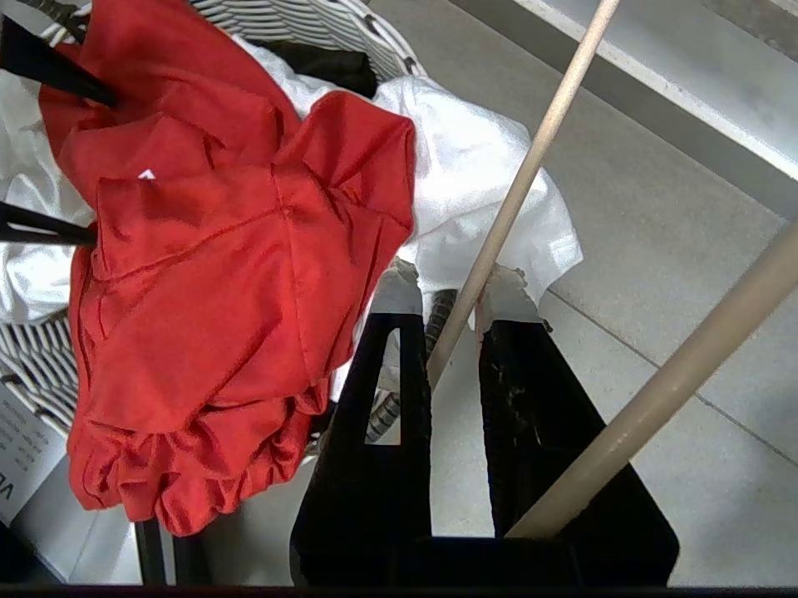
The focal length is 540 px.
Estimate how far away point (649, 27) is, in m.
0.521
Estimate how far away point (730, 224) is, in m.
0.641
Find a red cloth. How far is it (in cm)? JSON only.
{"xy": [224, 279], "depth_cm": 27.5}
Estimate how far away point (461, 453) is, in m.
0.646
